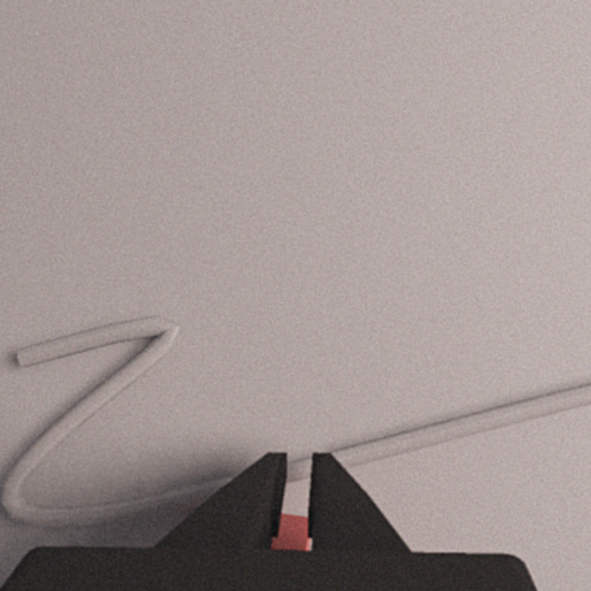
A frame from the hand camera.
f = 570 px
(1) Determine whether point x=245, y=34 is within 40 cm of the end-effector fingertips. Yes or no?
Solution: yes
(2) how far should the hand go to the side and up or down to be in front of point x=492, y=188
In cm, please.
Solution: right by 6.4, then up by 7.9
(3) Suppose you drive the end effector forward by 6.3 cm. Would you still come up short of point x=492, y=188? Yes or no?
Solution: no
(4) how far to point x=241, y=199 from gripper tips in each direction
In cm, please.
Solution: left by 2.2, then up by 7.5, then forward by 4.6
